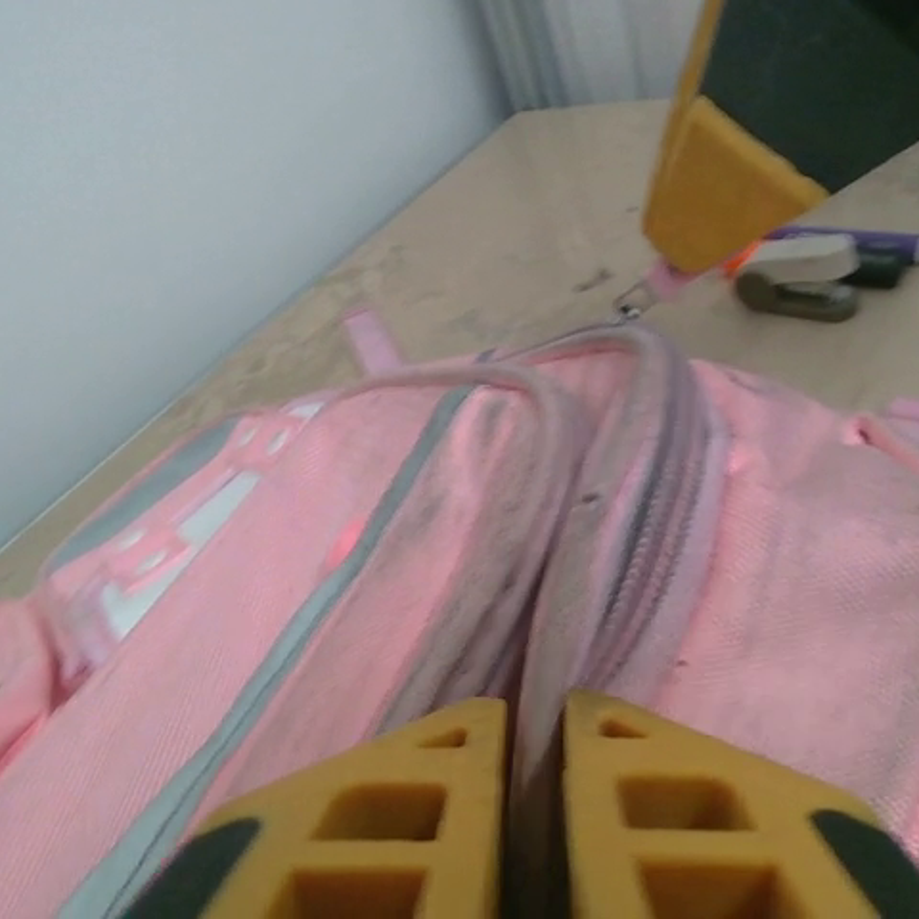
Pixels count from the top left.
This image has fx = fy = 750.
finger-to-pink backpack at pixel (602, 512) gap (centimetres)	3
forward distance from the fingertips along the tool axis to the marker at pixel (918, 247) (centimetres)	36
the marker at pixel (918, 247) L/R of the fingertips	right
